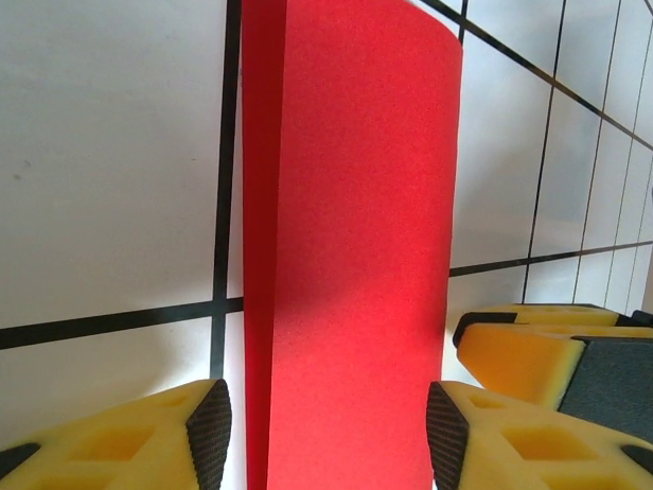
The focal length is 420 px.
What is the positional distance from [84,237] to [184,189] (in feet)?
0.077

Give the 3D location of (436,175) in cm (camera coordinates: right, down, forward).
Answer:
(3.9, -2.5, 15.0)

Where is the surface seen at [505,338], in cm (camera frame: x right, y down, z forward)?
(6.1, 3.2, 14.4)

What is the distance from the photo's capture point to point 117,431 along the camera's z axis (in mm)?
70

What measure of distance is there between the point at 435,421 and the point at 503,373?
6.6cm

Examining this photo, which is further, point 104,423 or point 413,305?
point 413,305

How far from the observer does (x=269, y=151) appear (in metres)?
0.105

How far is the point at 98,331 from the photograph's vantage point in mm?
87

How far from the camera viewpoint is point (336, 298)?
12.4cm

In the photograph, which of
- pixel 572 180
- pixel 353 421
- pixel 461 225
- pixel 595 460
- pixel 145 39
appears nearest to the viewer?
pixel 595 460

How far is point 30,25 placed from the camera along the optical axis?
0.236 ft

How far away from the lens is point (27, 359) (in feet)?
0.258

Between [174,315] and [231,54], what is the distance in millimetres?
63

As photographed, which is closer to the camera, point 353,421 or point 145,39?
point 145,39

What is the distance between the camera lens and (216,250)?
103 millimetres

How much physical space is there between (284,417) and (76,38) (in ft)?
0.335

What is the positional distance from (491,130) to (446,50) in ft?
0.194

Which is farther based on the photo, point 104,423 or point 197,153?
point 197,153

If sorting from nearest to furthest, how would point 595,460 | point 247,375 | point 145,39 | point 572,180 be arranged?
point 595,460
point 145,39
point 247,375
point 572,180

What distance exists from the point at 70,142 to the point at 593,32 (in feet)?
1.005

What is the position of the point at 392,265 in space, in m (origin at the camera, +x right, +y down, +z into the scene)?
(0.022, 0.007, 0.139)

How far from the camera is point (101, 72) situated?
0.263ft

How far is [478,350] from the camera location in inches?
5.96
